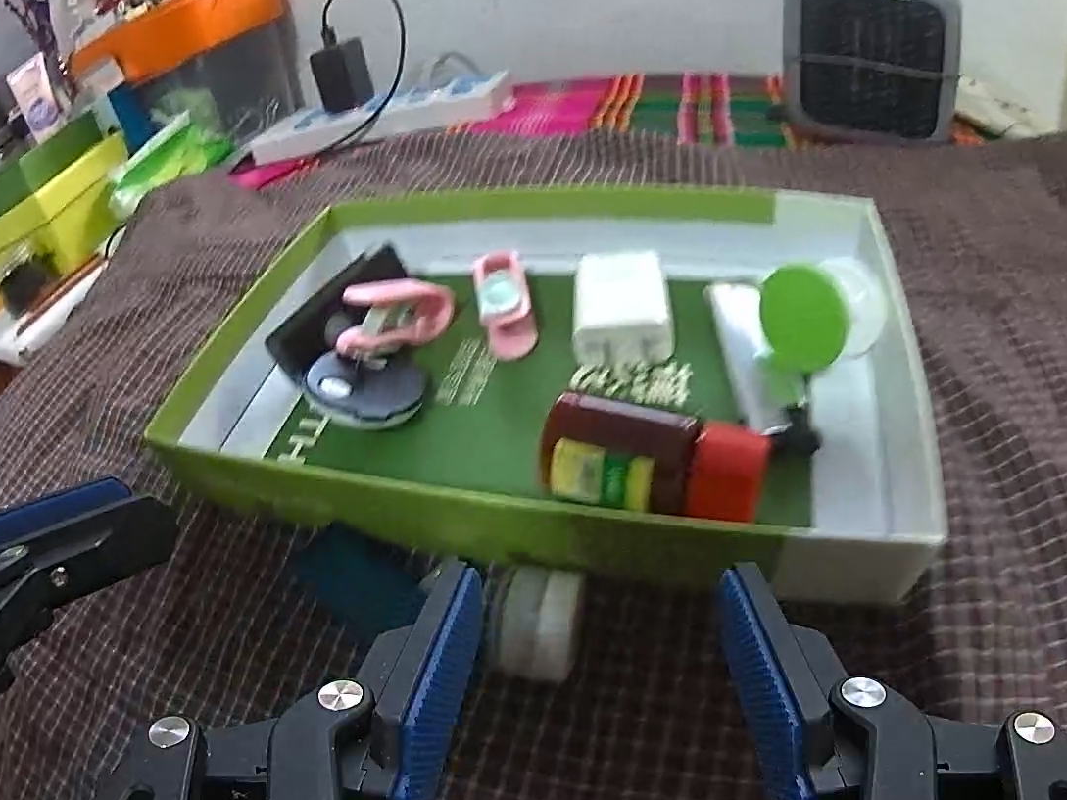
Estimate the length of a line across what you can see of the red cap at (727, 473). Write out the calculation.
Actual size ≈ 1.8 cm
Endpoints: (691, 467), (763, 479)
Size in pixels = √((763 - 691)² + (479 - 467)²) = 73 px
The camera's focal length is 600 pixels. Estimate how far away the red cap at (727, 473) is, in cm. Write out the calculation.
Distance from the camera = focal length × actual size / size in pixels = 600 × 1.8 / 73 = 14.8 cm
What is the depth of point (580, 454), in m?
0.15
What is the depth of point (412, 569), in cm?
15.5
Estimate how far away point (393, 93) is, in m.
0.44
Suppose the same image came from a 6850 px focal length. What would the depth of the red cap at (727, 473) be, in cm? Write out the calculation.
Distance from the camera = focal length × actual size / size in pixels = 6850 × 1.8 / 73 = 168.9 cm
